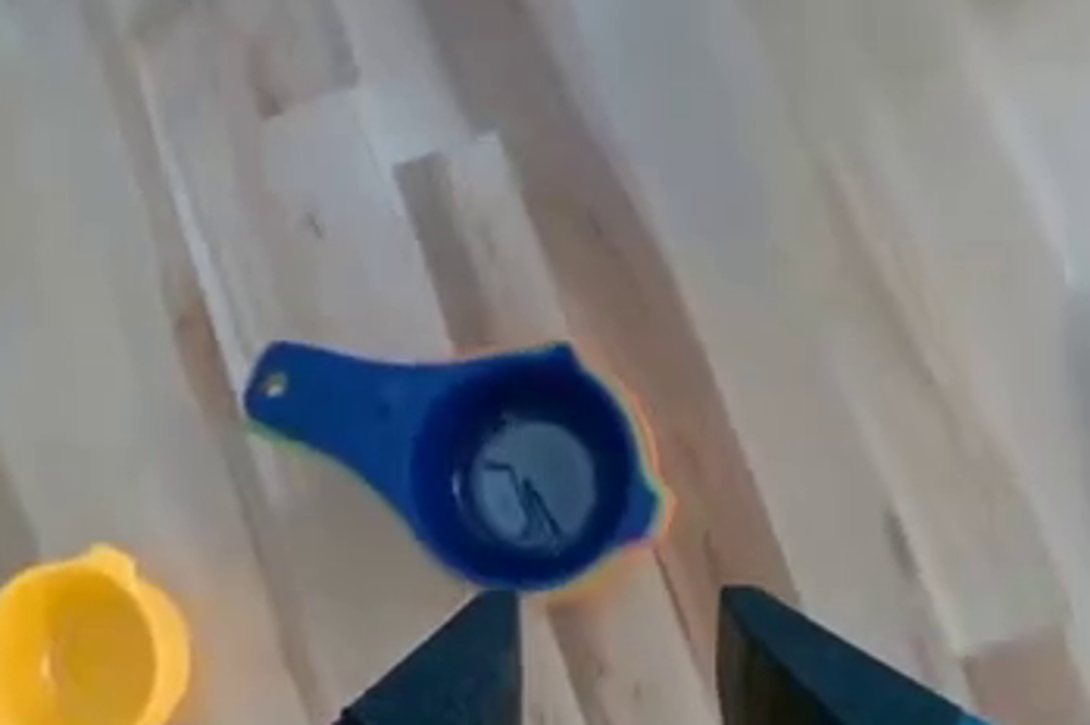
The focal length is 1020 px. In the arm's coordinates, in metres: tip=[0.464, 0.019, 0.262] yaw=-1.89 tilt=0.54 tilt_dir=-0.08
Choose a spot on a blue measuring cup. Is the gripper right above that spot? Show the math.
Blue measuring cup: pixel (516, 476)
Where the gripper would land: (666, 629)
Offset right in the picture ~ -0.051 m
Offset up in the picture ~ 0.054 m
Picture right, in the arm's axes = (cos(yaw), sin(yaw)) = (cos(-1.89), sin(-1.89)) = (-0.314, -0.949)
Picture up, in the arm's axes = (-sin(yaw), cos(yaw)) = (0.949, -0.314)
Move = offset right * picture right + offset up * picture up = -0.051 * (-0.314, -0.949) + 0.054 * (0.949, -0.314) = (0.067, 0.031) m
New position = tip + move = (0.464, 0.019) + (0.067, 0.031) = (0.531, 0.050) m
Distance to move = sqrt(0.067**2 + 0.031**2) = 0.074 m
Lined up (within 0.02 m)? 0.074 >= 0.02, so no
